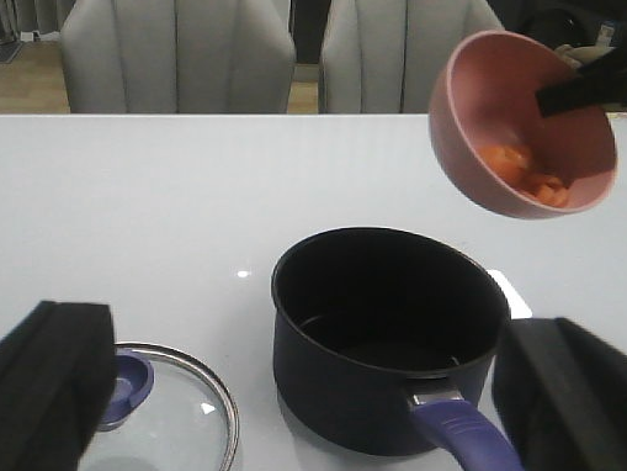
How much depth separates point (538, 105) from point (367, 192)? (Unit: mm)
332 millimetres
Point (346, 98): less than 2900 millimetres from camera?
yes
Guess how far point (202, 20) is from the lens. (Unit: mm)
1306 millimetres
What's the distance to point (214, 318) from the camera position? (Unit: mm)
527 millimetres
